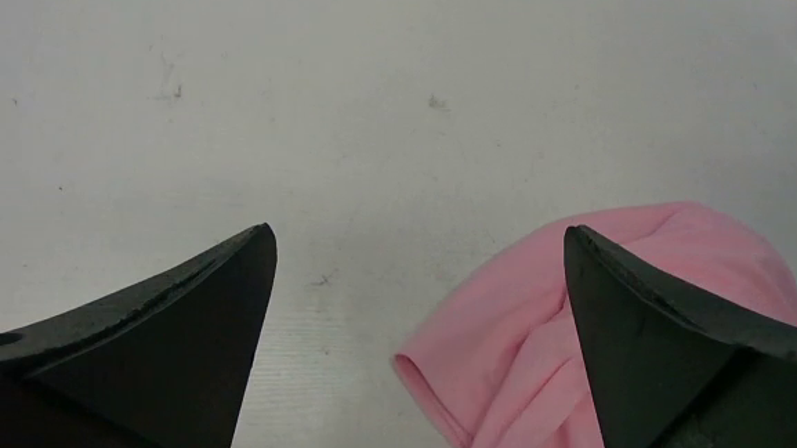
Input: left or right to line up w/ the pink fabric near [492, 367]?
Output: right
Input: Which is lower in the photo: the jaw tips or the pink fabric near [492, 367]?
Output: the pink fabric near [492, 367]
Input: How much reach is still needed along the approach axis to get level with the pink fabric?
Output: 43 millimetres
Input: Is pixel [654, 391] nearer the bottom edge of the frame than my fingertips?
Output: yes
